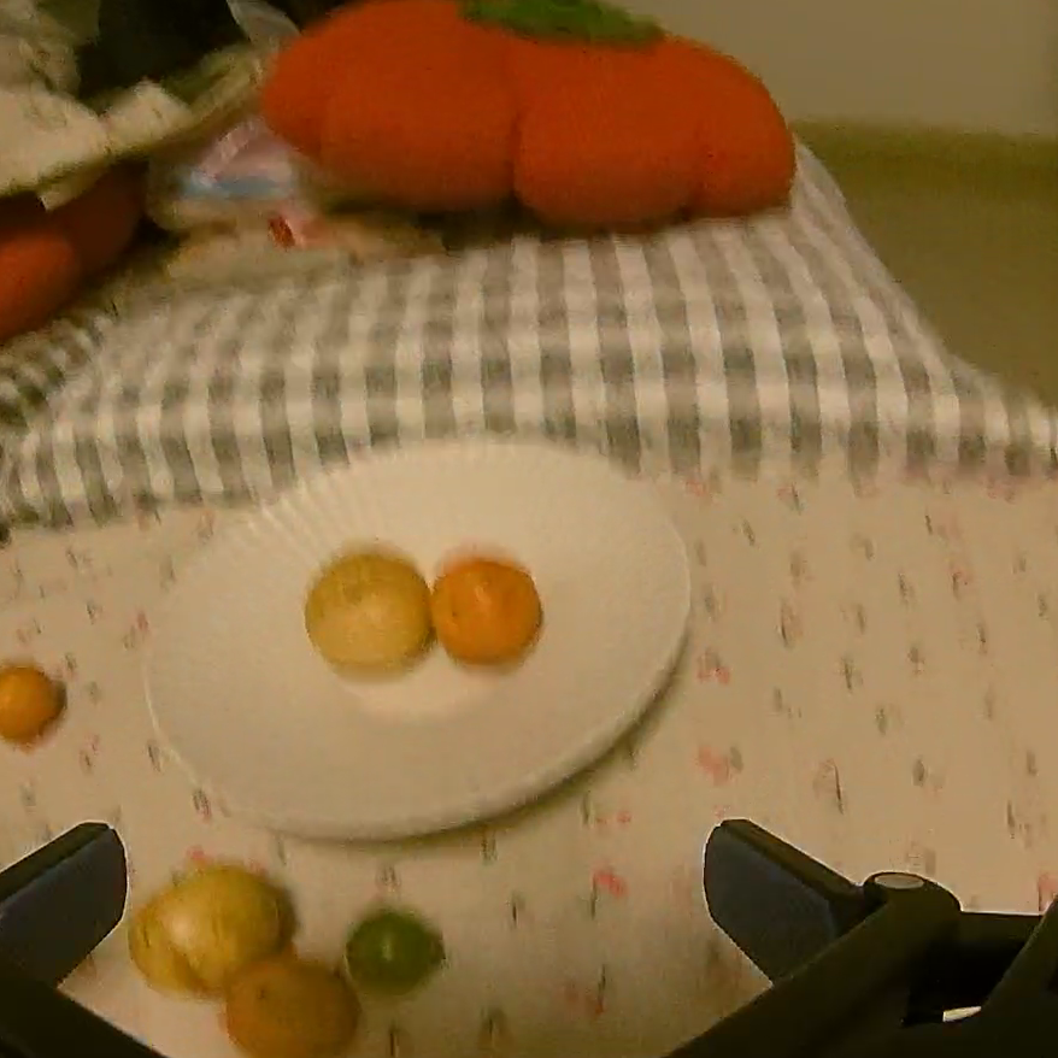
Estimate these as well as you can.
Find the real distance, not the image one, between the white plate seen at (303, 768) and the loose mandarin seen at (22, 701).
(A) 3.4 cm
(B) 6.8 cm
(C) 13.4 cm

C

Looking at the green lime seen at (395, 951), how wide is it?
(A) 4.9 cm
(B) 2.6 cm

B

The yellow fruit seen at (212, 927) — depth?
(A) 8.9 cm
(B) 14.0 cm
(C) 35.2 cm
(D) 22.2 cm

D

